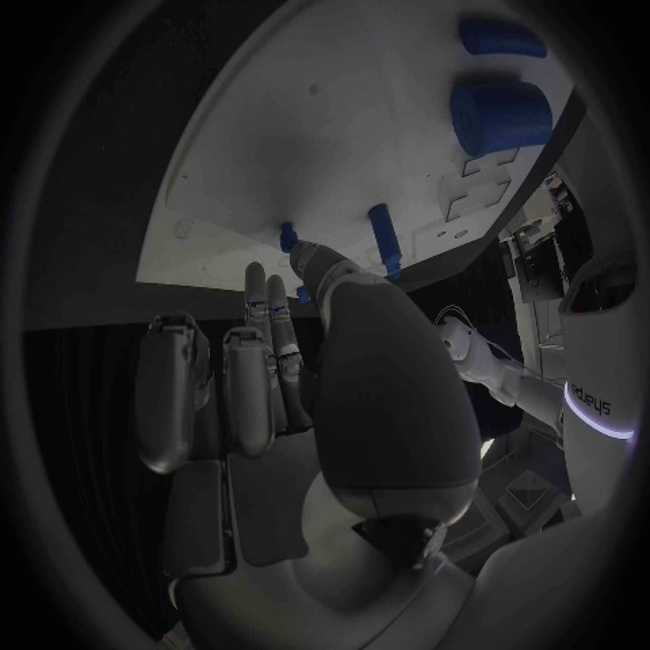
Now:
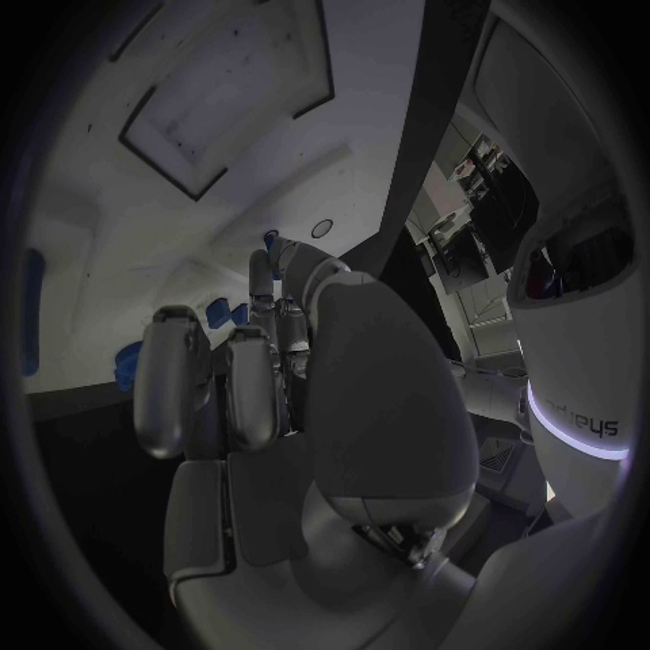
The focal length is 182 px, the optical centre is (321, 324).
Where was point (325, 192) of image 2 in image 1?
[471, 220]
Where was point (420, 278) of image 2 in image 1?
[500, 278]
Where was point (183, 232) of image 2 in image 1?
[415, 223]
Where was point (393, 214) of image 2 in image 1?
[494, 228]
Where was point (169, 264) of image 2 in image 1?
[397, 234]
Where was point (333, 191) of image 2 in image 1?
[475, 220]
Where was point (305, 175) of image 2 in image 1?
[469, 214]
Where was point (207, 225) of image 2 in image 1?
[424, 223]
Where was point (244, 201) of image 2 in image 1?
[442, 218]
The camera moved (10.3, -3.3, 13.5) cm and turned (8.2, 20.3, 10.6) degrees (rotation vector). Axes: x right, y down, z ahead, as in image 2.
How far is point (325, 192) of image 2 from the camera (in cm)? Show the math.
Match in image 1: (471, 220)
Lens distortion: too large to triangulate
Estimated depth ≈ 12.0 cm
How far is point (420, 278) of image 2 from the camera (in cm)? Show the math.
Match in image 1: (500, 278)
Lens distortion: too large to triangulate
Estimated depth ≈ 125.7 cm
